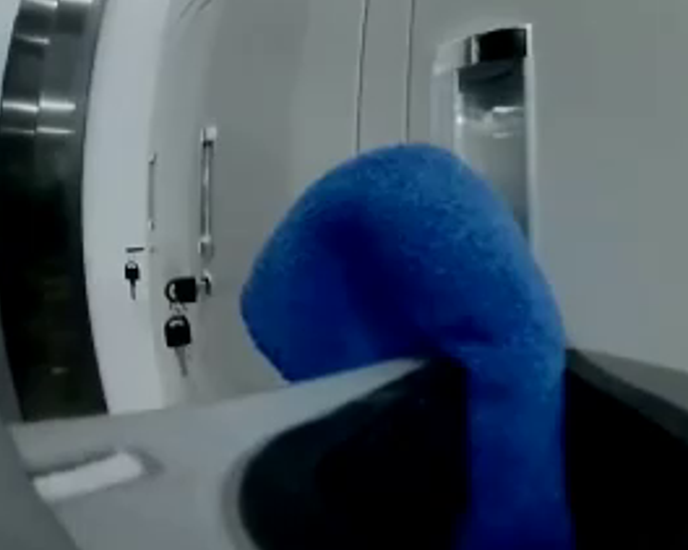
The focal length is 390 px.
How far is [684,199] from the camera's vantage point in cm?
6.8

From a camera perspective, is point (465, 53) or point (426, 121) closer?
point (465, 53)

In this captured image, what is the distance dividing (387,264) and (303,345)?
3.6 cm

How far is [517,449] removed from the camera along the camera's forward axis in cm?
9.4

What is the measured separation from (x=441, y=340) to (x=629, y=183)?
0.063 meters

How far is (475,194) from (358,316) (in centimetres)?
4.6

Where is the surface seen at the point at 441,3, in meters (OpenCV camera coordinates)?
(0.029, -0.098, 0.120)

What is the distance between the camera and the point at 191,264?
424 mm

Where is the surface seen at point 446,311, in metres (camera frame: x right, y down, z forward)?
(0.024, 0.009, 0.096)

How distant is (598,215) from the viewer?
0.088 m

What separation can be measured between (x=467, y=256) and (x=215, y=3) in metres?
0.406

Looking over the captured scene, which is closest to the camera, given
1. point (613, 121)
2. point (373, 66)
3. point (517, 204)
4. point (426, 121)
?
point (613, 121)

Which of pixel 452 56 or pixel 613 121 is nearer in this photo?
pixel 613 121

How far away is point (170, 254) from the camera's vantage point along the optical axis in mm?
511

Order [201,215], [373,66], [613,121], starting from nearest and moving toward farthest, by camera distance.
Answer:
1. [613,121]
2. [373,66]
3. [201,215]

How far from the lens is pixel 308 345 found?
0.394ft

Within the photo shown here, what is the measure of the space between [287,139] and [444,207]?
155 millimetres

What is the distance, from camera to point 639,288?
0.082m

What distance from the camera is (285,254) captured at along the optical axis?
0.116 m

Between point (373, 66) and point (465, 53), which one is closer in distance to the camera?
point (465, 53)

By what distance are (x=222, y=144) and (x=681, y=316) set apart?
325 millimetres

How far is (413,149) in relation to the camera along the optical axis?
99 mm

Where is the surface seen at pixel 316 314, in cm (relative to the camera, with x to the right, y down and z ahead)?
(-0.8, 1.1, 11.7)
